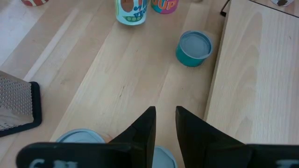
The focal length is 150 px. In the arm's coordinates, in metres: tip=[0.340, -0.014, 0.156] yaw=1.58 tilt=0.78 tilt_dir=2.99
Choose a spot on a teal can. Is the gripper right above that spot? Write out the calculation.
Teal can: pixel (194, 46)
Going straight down, the gripper lands at: (143, 134)
Offset right in the picture: about 0.090 m
Offset up in the picture: about 0.156 m
Picture right, in the arm's axes = (cos(yaw), sin(yaw)) = (cos(1.58), sin(1.58)) = (-0.009, 1.000)
Picture up, in the arm's axes = (-sin(yaw), cos(yaw)) = (-1.000, -0.009)
Move = offset right * picture right + offset up * picture up = 0.090 * (-0.009, 1.000) + 0.156 * (-1.000, -0.009) = (-0.157, 0.089) m
Goal = tip + move = (0.340, -0.014) + (-0.157, 0.089) = (0.183, 0.075) m
Distance to move = sqrt((-0.157)^2 + 0.089^2) = 0.180 m
Lined up (within 0.02 m)? 0.180 >= 0.02, so no
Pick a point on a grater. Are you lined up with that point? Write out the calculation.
Grater: pixel (14, 107)
Going straight down, the gripper lands at: (143, 134)
Offset right in the picture: about -0.179 m
Offset up in the picture: about 0.028 m
Picture right, in the arm's axes = (cos(yaw), sin(yaw)) = (cos(1.58), sin(1.58)) = (-0.009, 1.000)
Picture up, in the arm's axes = (-sin(yaw), cos(yaw)) = (-1.000, -0.009)
Move = offset right * picture right + offset up * picture up = -0.179 * (-0.009, 1.000) + 0.028 * (-1.000, -0.009) = (-0.026, -0.179) m
Goal = tip + move = (0.340, -0.014) + (-0.026, -0.179) = (0.314, -0.193) m
Distance to move = sqrt((-0.026)^2 + (-0.179)^2) = 0.181 m
Lined up (within 0.02 m)? 0.181 >= 0.02, so no
